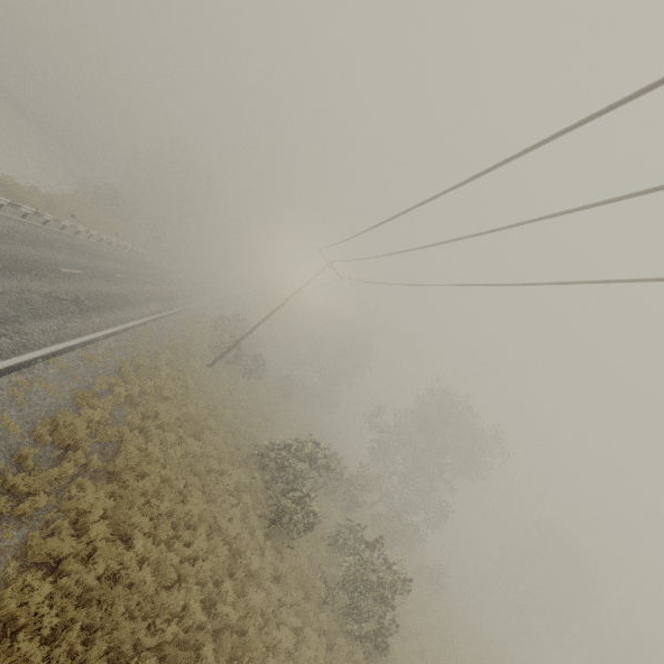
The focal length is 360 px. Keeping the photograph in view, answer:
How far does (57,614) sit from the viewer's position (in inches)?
239

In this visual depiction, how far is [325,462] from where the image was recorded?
1774 cm

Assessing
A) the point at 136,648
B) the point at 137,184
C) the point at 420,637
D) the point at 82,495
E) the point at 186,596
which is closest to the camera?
the point at 136,648

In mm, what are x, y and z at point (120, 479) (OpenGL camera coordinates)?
(-5757, -4035, -9759)

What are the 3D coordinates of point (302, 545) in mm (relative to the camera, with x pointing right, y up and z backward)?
(-1266, -9115, -15047)

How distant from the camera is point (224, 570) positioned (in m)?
9.76

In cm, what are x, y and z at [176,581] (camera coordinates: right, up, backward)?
(-389, -626, -888)

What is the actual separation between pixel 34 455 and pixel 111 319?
36.7ft

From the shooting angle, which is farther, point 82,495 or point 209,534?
point 209,534

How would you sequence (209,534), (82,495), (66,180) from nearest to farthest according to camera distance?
(82,495), (209,534), (66,180)

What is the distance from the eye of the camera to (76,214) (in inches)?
1134

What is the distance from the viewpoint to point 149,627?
737 centimetres

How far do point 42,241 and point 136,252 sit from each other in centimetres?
2261

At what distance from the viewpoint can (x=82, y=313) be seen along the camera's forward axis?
15633 mm

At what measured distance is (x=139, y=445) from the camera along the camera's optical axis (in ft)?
38.0

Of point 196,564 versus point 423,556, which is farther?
point 423,556

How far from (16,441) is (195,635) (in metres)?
5.83

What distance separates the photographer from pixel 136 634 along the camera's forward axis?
653cm

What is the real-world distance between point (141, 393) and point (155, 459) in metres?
4.14

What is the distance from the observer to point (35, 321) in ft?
39.8

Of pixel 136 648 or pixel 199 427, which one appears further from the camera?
pixel 199 427
